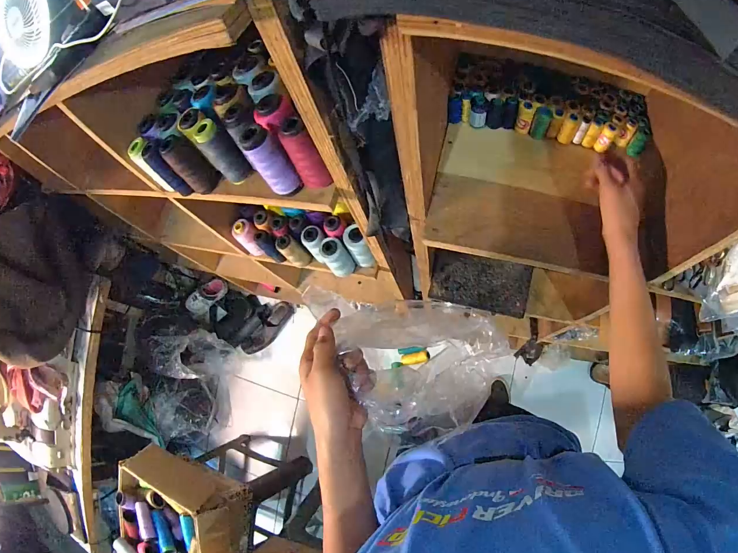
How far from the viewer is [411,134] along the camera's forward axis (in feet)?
1.00

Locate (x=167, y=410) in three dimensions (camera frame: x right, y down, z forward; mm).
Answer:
(-865, 537, 1249)

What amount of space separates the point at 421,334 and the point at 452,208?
6.74 inches

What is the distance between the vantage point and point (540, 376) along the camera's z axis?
119.1 centimetres

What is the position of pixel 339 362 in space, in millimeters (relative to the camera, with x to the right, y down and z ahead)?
(-32, 88, 360)

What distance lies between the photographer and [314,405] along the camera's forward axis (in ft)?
1.11

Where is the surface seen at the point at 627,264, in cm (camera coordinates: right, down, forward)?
(29.4, -1.6, 33.4)

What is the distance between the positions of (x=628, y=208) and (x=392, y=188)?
0.952ft

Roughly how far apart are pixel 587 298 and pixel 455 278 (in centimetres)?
28.8

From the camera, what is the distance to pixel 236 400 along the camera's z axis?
1466mm

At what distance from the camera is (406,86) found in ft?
0.81

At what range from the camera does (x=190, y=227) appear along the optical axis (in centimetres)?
93.5

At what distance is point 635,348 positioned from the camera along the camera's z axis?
0.996 feet

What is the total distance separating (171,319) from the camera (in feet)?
4.38

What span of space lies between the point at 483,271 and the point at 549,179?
0.963 ft

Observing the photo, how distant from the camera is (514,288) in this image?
0.68 meters

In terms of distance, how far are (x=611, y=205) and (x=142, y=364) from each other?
1.62 m

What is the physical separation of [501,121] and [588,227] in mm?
200
